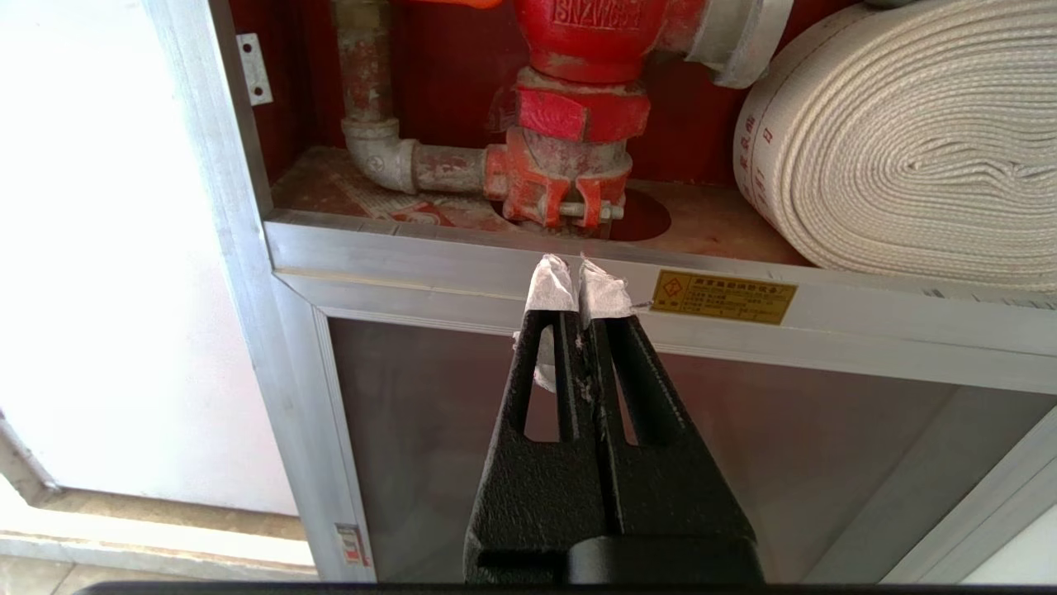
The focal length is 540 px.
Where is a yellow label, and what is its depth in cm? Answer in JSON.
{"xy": [728, 298], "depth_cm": 34.7}
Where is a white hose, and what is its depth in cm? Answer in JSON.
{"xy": [897, 133], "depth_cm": 31.7}
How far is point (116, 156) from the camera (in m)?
0.557
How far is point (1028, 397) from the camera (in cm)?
37.8
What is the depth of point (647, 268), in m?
0.340
